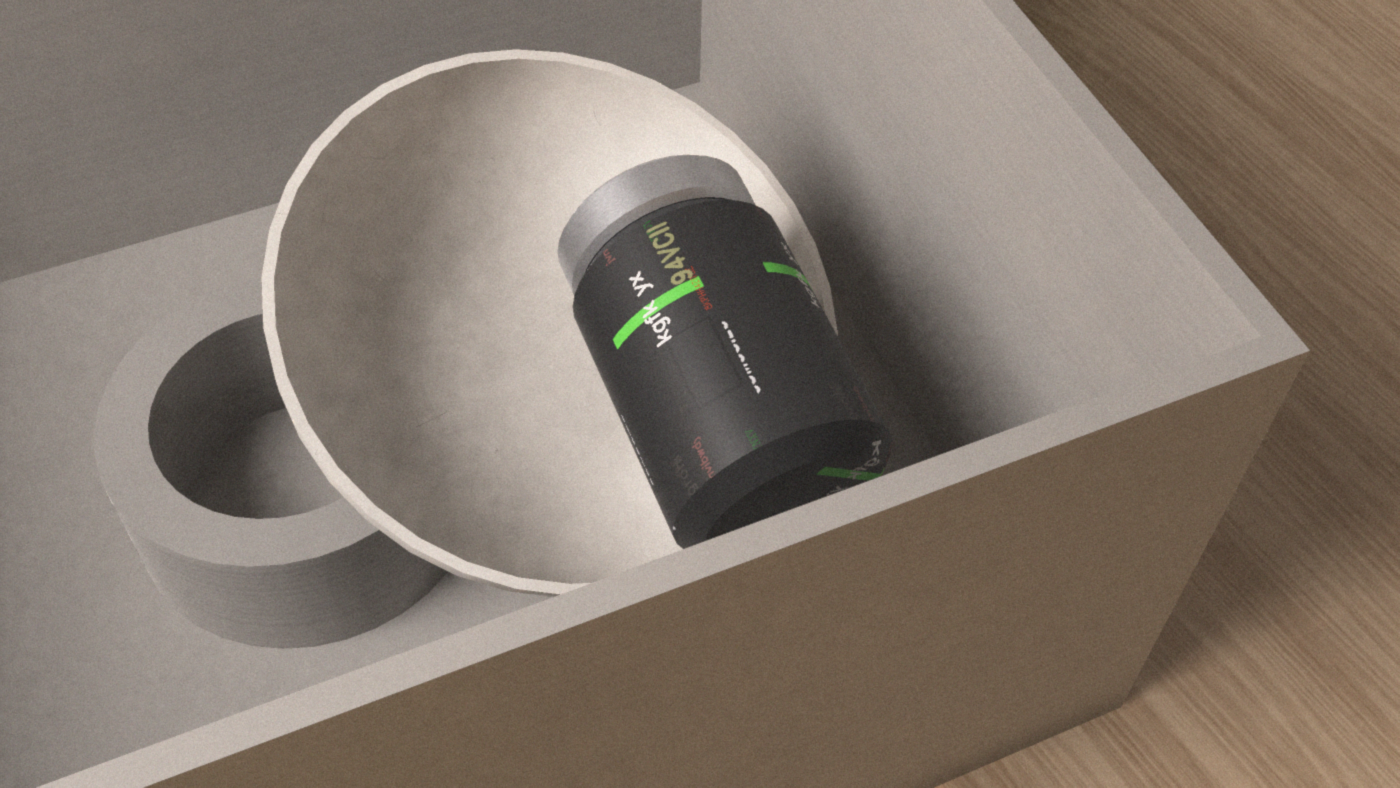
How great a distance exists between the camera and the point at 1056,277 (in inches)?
15.87

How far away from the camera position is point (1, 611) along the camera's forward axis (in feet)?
1.55

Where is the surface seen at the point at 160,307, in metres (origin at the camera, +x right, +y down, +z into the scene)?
(-0.187, -0.030, 0.545)

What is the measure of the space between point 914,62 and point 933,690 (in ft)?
0.57

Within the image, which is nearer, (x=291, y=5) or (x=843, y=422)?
(x=843, y=422)

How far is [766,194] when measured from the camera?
0.46 m

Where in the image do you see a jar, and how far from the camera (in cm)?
(715, 349), 37.8 cm

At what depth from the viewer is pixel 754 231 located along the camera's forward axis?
0.40 m

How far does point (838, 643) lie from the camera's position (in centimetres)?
34.2

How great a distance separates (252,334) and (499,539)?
0.12 m

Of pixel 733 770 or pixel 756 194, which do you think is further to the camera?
pixel 756 194

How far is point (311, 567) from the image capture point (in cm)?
43.4

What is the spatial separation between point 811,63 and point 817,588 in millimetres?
241

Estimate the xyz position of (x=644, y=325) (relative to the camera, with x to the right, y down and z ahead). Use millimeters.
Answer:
(-14, -17, 388)

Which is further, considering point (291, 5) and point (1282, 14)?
point (1282, 14)

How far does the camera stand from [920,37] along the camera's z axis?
0.43 meters

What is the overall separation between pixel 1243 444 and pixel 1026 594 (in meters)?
0.06

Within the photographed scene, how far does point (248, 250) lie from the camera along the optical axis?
0.56m
